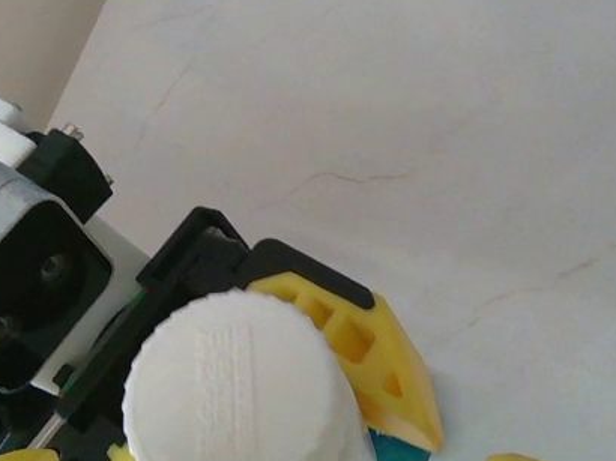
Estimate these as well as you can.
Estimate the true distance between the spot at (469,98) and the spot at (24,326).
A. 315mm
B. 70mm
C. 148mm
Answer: A. 315mm
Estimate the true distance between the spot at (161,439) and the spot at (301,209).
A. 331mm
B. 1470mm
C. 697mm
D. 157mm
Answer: A. 331mm
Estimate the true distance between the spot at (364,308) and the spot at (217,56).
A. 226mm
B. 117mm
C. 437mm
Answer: C. 437mm
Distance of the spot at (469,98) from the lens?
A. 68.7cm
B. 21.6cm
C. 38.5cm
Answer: C. 38.5cm
